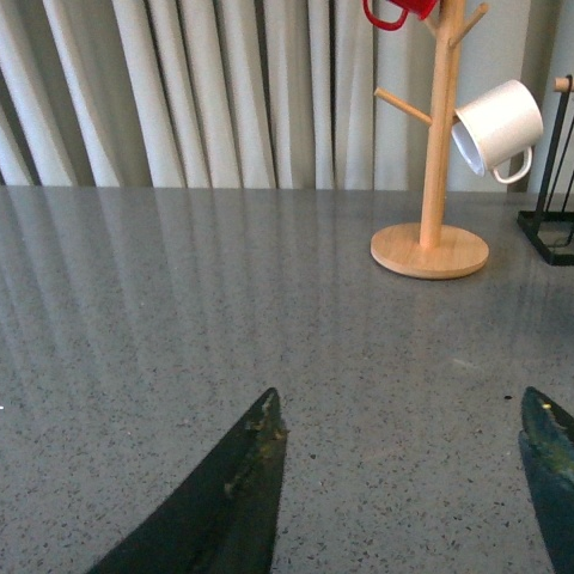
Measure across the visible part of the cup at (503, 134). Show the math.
Real size ≈ 8.0 cm
Edge pixels: (464, 157), (539, 115)
Size in pixels = sqrt((539 - 464)^2 + (157 - 115)^2) = 86 px
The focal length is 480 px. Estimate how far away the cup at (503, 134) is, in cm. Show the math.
Depth = focal length * real size / size in pixels = 480 * 8.0 / 86 = 44.7 cm
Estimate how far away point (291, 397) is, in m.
0.33
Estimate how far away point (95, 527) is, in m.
0.24
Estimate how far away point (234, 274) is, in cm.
48.0
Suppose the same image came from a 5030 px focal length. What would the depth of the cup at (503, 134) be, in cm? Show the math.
Depth = focal length * real size / size in pixels = 5030 * 8.0 / 86 = 467.9 cm
